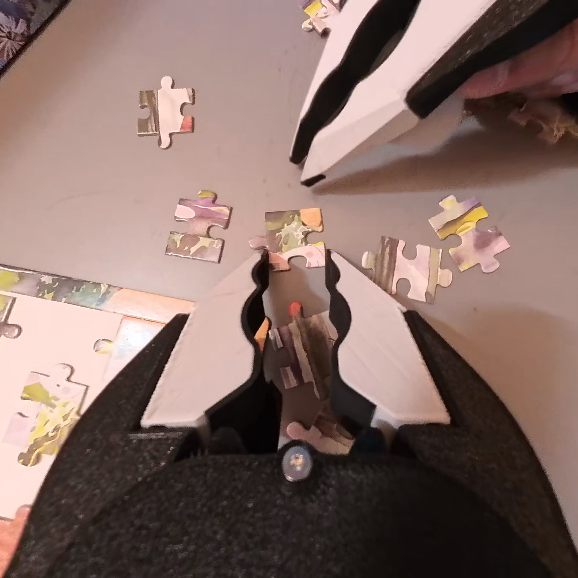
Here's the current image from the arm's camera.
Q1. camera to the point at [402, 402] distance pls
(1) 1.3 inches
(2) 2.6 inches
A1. (2)

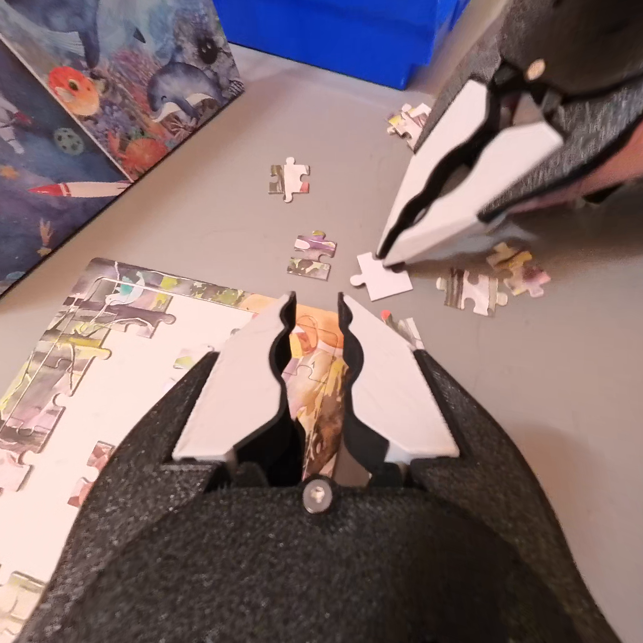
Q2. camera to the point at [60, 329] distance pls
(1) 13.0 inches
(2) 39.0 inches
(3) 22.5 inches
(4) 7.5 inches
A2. (4)

